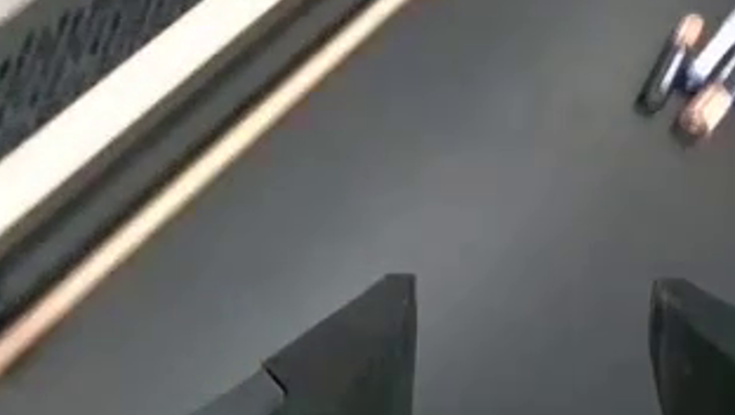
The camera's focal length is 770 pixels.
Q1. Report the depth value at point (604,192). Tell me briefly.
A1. From the lens, point (604,192) is about 28.9 cm away.

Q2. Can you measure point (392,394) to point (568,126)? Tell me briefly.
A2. The distance separating point (392,394) and point (568,126) is roughly 23.0 cm.

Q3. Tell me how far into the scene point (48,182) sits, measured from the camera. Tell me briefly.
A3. The distance between the lens and point (48,182) is 26.2 cm.

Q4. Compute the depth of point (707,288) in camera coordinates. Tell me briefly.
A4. Point (707,288) has a depth from the camera of 27.8 cm.

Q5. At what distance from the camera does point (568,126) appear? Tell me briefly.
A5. The distance between the lens and point (568,126) is 29.6 cm.

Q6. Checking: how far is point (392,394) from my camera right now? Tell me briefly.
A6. The image puts point (392,394) at a depth of 8.7 cm.

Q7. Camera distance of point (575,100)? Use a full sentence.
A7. From the viewpoint of this photo, point (575,100) is 30.0 cm away.

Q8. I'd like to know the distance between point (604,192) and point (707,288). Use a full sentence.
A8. Point (707,288) lies at a distance from point (604,192) of about 5.4 cm.

